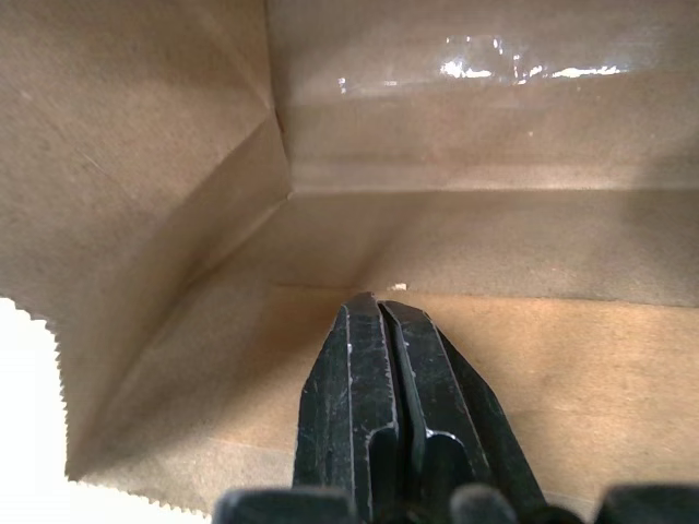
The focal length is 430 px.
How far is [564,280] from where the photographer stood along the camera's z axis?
0.363 ft

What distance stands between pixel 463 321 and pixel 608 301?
0.115 ft

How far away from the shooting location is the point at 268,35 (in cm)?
13.9

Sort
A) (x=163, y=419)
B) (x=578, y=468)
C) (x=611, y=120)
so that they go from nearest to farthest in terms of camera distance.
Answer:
(x=578, y=468) < (x=163, y=419) < (x=611, y=120)

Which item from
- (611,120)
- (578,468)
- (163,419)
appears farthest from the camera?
(611,120)

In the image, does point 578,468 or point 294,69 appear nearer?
point 578,468

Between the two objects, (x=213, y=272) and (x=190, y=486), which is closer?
(x=190, y=486)

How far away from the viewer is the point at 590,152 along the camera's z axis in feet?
0.427

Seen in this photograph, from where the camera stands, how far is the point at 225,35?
132mm

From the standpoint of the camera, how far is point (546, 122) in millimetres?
129

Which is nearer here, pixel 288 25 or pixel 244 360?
pixel 244 360

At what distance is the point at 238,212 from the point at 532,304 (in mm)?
85

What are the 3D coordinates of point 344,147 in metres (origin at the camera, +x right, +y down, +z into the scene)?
(0.000, -0.041, 0.152)

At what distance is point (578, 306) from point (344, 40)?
4.13 inches

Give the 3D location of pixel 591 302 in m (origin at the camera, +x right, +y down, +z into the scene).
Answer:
(0.060, 0.009, 0.105)

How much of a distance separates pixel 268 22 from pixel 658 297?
0.448 ft

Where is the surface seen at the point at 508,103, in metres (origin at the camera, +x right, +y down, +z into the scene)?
(0.050, -0.049, 0.129)

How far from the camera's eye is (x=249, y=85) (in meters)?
0.142

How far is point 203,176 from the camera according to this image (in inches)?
4.49

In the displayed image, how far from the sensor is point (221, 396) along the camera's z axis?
106mm

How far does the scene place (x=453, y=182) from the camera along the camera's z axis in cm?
15.1

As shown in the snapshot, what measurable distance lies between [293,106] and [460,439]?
123 millimetres

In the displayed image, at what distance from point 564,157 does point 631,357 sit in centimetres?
6.7
